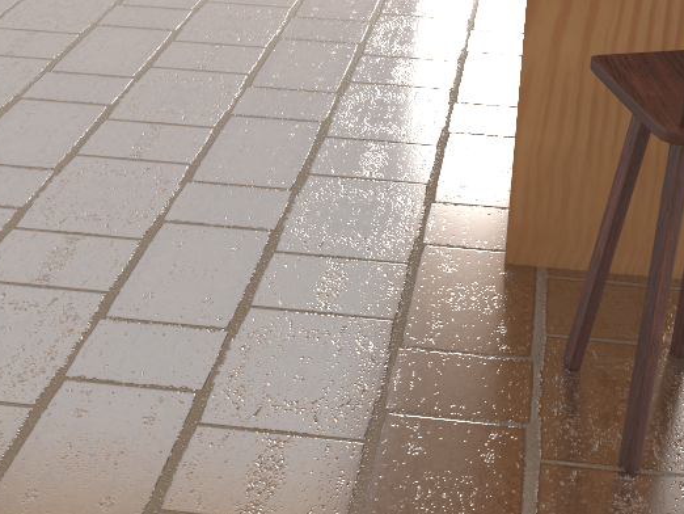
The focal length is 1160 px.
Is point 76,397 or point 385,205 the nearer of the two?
point 76,397

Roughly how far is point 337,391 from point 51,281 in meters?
0.97

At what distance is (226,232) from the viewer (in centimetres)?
361

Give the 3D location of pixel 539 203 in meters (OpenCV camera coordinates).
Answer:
(0.57, -0.15, 3.33)

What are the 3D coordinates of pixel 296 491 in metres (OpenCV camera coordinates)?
(-0.10, 0.52, 2.62)

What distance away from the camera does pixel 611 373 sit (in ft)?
9.79

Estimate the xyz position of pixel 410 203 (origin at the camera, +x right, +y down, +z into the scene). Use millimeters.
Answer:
(224, -173, 3768)

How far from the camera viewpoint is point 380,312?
10.6 feet

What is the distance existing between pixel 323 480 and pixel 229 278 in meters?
0.90

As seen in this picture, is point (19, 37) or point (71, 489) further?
point (19, 37)

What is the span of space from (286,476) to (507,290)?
98 centimetres

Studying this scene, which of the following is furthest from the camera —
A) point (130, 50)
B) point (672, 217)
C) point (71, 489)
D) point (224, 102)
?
point (130, 50)

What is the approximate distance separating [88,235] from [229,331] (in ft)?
2.29

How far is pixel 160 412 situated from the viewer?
2860 millimetres

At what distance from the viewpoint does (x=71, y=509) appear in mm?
2574

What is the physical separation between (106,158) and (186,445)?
5.17ft

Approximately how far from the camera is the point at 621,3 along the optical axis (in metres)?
2.99

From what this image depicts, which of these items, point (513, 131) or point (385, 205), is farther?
point (513, 131)

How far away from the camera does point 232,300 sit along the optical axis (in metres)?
3.28

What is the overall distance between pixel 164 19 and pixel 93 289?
2.24 m

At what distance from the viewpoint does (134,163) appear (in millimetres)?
4015

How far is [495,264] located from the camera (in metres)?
3.45

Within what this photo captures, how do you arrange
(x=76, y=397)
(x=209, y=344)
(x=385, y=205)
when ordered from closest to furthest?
1. (x=76, y=397)
2. (x=209, y=344)
3. (x=385, y=205)
